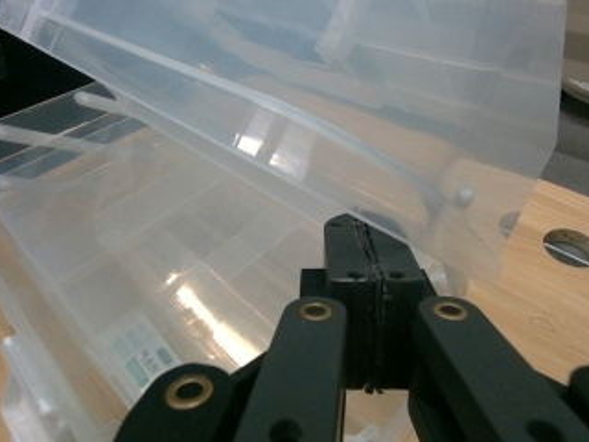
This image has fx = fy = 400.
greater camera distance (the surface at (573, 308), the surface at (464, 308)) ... The surface at (573, 308).
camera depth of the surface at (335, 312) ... 7 centimetres.
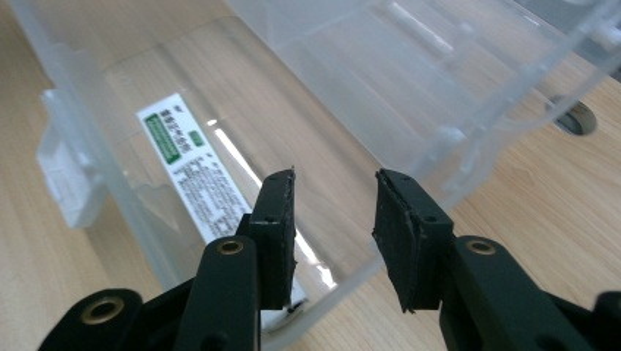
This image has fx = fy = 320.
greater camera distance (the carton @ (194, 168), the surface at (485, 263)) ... The carton @ (194, 168).
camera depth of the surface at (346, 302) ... 23 centimetres.
